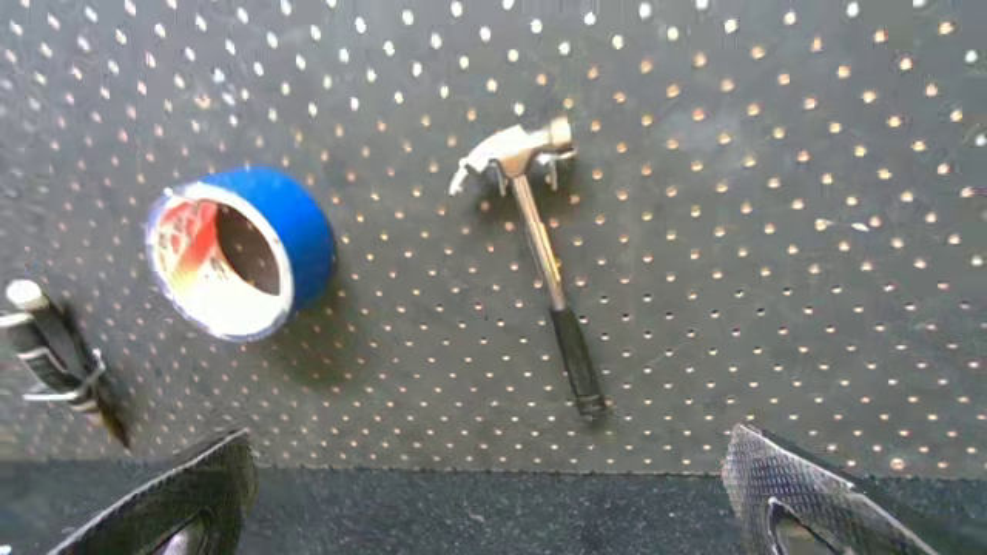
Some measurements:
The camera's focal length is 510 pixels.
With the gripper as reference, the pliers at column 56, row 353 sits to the left.
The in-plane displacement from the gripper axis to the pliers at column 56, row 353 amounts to 12.4 inches to the left and 5.6 inches down.
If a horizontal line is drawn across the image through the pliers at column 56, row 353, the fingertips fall below it.
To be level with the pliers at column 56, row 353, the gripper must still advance 8.4 inches.
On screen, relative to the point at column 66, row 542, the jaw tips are higher.
